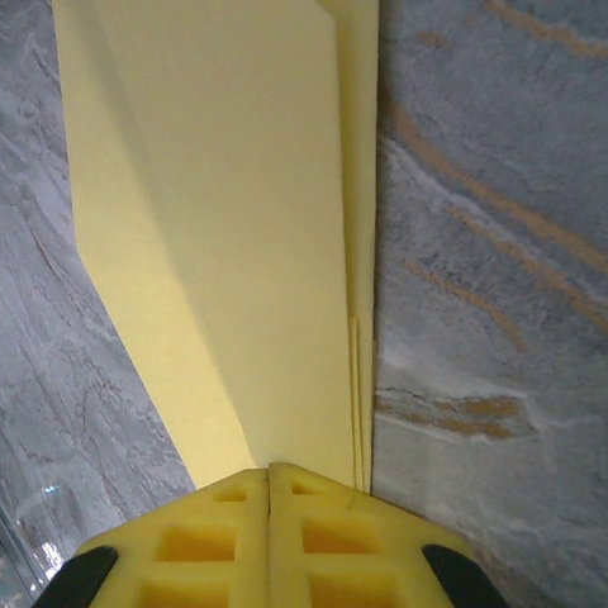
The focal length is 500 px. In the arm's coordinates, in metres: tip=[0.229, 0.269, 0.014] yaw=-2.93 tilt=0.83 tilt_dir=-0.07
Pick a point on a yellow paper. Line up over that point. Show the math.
Yellow paper: pixel (203, 104)
Where the gripper would land: (282, 485)
Offset right in the image ≈ -0.011 m
Offset up in the image ≈ 0.070 m
Image right, in the arm's axes = (cos(yaw), sin(yaw)) = (cos(-2.93), sin(-2.93)) = (-0.978, -0.210)
Image up, in the arm's axes = (-sin(yaw), cos(yaw)) = (0.210, -0.978)
Move = offset right * image right + offset up * image up = -0.011 * (-0.978, -0.210) + 0.070 * (0.210, -0.978) = (0.025, -0.066) m
New position = tip + move = (0.229, 0.269) + (0.025, -0.066) = (0.254, 0.203) m
Distance to move = sqrt(0.025^2 + (-0.066)^2) = 0.071 m
Lined up to begin with (within 0.02 m)? 0.071 >= 0.02, so no
